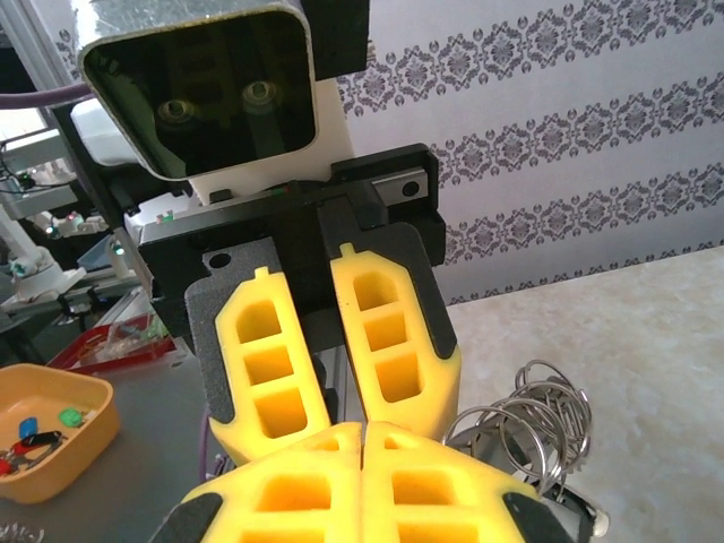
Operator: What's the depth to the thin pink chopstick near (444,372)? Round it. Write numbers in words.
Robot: Not visible.
Operator: Is the orange tray near (52,436) less than 130 centimetres from the camera?
Robot: Yes.
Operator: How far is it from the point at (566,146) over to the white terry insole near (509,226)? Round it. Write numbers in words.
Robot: Not in frame.
